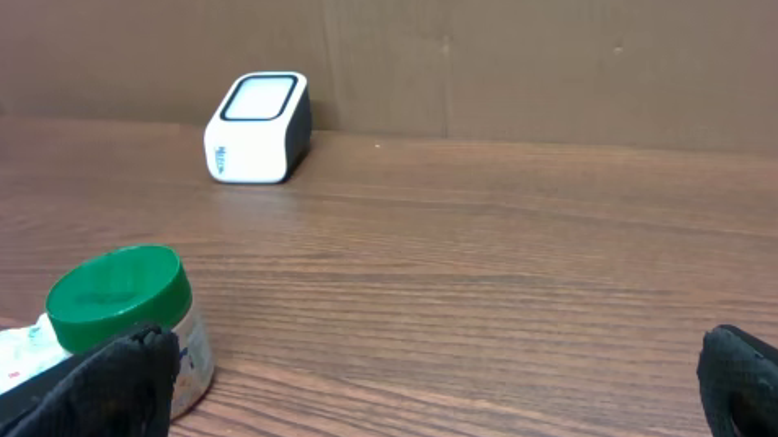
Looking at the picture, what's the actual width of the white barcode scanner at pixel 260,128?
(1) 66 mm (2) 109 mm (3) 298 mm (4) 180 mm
2
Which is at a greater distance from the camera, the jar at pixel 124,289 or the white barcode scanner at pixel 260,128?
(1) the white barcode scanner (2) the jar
1
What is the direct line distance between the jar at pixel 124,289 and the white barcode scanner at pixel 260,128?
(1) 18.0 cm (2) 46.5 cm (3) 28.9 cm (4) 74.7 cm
3
